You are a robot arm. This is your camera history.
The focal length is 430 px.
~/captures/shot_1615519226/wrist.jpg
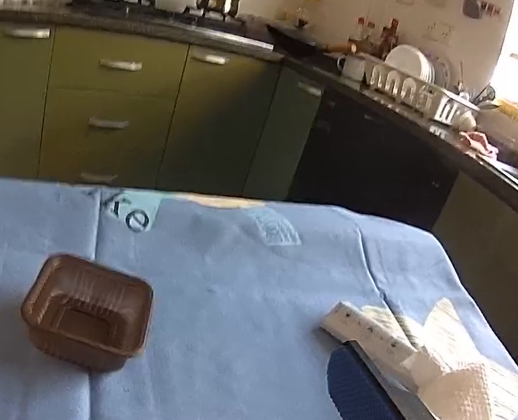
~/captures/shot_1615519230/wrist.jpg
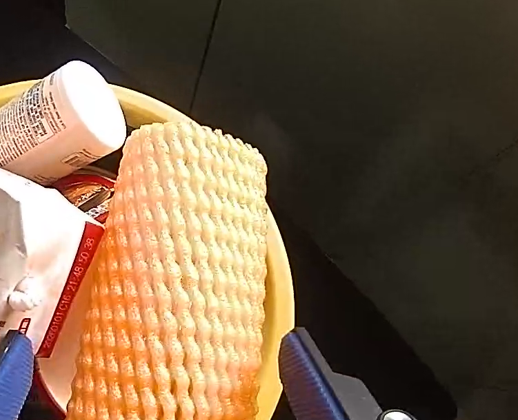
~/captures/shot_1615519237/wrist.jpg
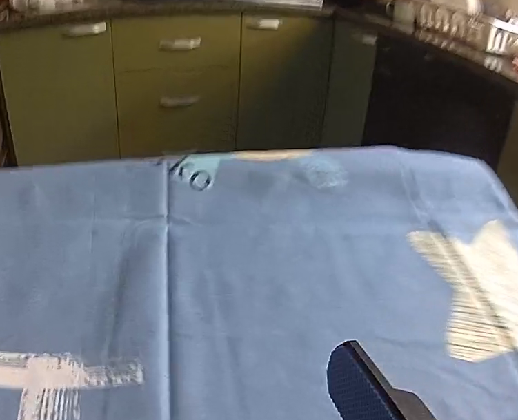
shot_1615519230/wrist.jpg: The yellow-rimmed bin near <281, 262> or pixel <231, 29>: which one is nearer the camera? the yellow-rimmed bin near <281, 262>
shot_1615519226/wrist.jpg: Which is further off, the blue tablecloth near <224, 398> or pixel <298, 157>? pixel <298, 157>
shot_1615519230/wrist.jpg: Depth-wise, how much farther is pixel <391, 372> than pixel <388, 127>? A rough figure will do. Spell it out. thirty-two centimetres
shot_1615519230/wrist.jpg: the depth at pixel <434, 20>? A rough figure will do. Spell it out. thirty-nine centimetres
